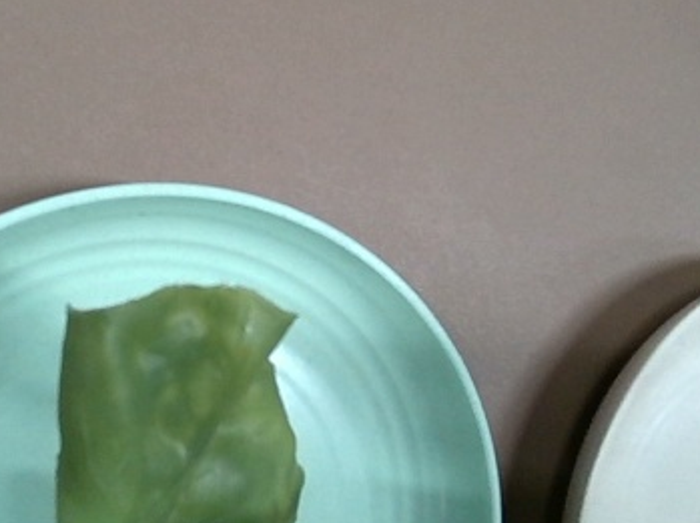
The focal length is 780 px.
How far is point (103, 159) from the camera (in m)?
0.214
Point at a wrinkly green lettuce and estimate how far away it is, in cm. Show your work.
Pixel: (177, 443)
Opposite edges: (57, 505), (295, 505)
Apparent size = 295 − 57 = 238 px
Real size ≈ 4.0 cm
Distance = focal length × real size / apparent size = 780 × 4.0 / 238 = 13.1 cm
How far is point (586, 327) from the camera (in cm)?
27.0
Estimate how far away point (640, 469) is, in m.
0.276
